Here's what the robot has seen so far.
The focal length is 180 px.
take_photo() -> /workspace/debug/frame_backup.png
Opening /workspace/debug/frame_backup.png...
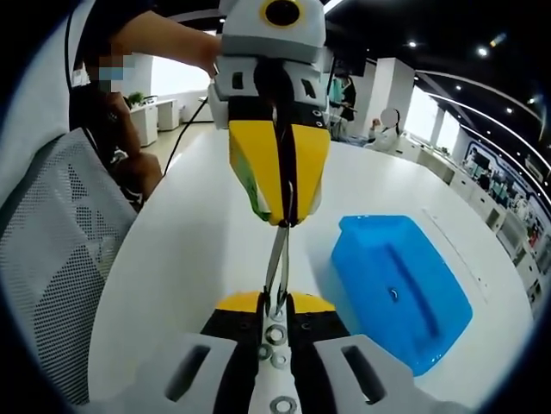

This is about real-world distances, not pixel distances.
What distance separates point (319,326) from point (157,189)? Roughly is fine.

~30 centimeters

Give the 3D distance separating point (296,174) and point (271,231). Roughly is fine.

Around 15 centimeters.

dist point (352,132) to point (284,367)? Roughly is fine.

~467 centimeters

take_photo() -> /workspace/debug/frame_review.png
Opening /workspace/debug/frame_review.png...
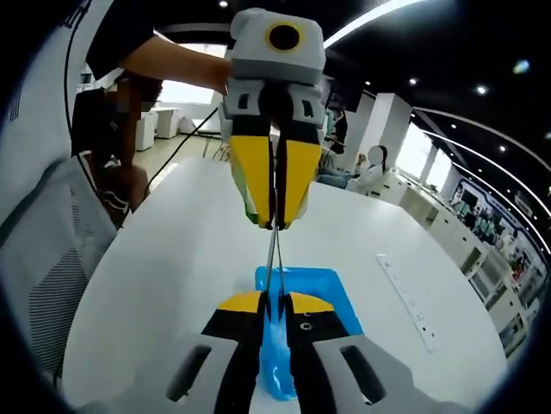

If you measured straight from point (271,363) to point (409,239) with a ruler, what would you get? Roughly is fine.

The distance is about 69 centimeters.

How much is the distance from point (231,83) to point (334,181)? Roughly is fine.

About 214 centimeters.

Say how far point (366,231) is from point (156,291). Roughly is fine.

roughly 55 centimeters

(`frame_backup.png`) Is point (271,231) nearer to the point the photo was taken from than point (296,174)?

no

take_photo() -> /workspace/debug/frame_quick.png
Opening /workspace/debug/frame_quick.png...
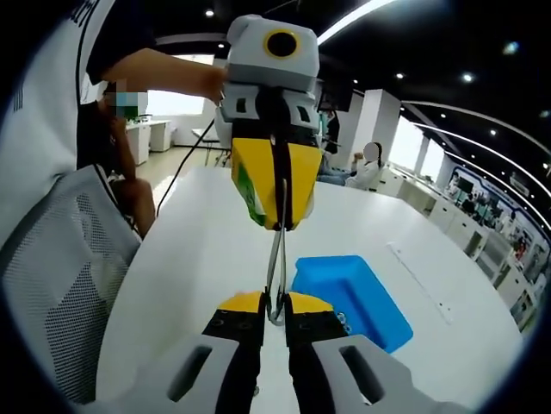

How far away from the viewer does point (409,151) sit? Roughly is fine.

It's about 416 centimeters away.

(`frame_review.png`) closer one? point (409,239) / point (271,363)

Point (271,363) sits closer.

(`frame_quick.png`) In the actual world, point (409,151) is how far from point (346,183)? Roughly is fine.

401 centimeters or so.

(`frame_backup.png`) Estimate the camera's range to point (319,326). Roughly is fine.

Close to 7 centimeters.

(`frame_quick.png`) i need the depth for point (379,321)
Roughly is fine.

Estimated at 20 centimeters.

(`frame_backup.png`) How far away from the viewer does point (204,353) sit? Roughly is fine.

The depth is 5 centimeters.

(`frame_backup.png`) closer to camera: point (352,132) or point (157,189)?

Point (157,189) is nearer the lens.

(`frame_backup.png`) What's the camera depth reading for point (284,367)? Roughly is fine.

Somewhere near 10 centimeters.

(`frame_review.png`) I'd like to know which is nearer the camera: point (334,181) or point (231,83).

Closer: point (231,83)

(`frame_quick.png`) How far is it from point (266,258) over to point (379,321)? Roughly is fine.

My estimate is 21 centimeters.

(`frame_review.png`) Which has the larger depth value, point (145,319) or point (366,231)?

It would be point (366,231).

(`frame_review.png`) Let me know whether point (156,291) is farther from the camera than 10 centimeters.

yes

